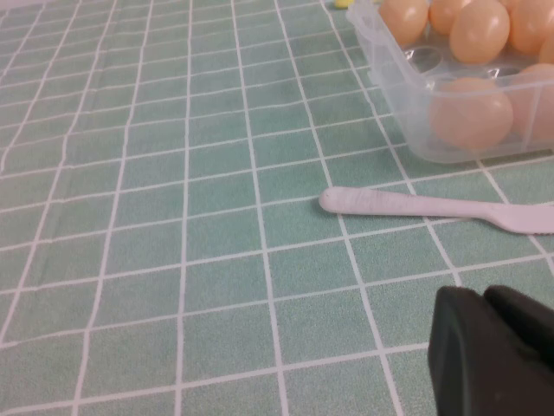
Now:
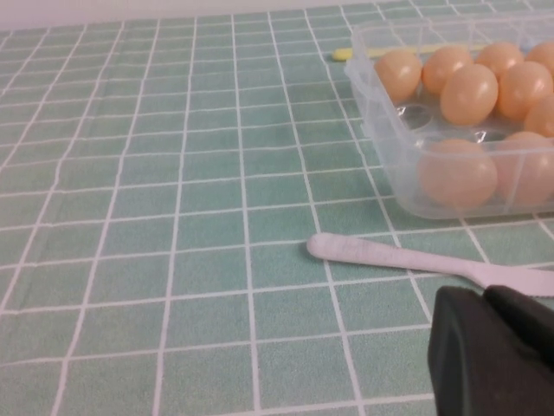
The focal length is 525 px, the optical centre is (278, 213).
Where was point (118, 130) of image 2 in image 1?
[121, 100]
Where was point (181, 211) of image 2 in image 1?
[190, 176]
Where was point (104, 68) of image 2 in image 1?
[102, 38]
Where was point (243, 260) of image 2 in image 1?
[256, 220]
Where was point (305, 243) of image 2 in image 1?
[317, 199]
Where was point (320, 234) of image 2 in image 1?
[332, 188]
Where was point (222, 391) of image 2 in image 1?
[243, 350]
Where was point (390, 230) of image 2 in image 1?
[404, 178]
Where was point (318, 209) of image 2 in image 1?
[329, 163]
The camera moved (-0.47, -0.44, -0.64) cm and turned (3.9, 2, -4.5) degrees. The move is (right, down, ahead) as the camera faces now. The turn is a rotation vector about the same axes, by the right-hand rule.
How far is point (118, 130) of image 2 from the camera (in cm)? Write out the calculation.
Match in image 1: (121, 100)
Lens distortion: small
Without the rotation = (121, 100) rotated by (-3.9, -2, 4.5) degrees = (111, 123)
Shift in x = 111 - 118 = -7 px, too small to triangulate
Estimated depth ≈ 48.4 cm
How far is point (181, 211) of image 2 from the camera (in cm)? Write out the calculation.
Match in image 1: (190, 176)
Lens distortion: small
Without the rotation = (190, 176) rotated by (-3.9, -2, 4.5) degrees = (173, 204)
Shift in x = 173 - 181 = -8 px, too small to triangulate
Estimated depth ≈ 38.0 cm
